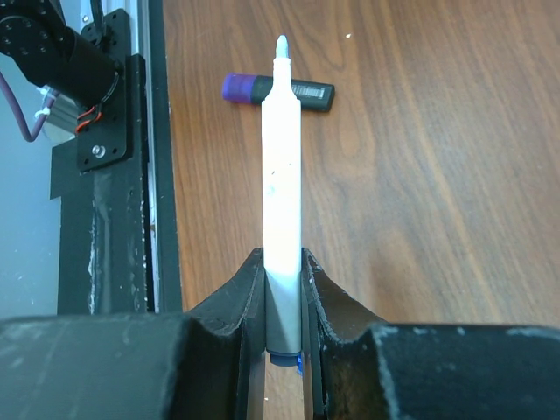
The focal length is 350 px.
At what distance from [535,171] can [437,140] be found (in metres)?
0.07

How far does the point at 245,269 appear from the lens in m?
0.12

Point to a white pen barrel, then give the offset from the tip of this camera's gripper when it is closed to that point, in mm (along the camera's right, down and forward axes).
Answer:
(282, 175), offset (0, -31, -37)

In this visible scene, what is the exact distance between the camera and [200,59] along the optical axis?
36.1 cm

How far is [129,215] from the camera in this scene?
346 mm

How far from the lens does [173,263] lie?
0.32m

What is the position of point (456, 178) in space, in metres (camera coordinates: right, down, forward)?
(0.123, -0.027, 0.248)

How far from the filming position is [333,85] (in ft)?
0.98

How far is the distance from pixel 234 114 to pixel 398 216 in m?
0.18

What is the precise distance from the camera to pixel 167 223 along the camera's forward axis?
1.094 feet

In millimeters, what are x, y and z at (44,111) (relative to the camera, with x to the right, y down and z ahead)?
(-303, -130, 424)

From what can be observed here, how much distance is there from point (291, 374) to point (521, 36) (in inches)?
12.04

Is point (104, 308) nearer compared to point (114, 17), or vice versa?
point (104, 308)

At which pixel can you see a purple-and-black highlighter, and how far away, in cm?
[312, 94], 29.0 cm

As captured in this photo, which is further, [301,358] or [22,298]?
[22,298]

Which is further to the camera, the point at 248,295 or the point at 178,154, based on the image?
the point at 178,154

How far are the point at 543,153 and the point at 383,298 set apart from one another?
0.485 feet

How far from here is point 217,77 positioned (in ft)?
1.14

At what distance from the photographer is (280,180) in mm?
113
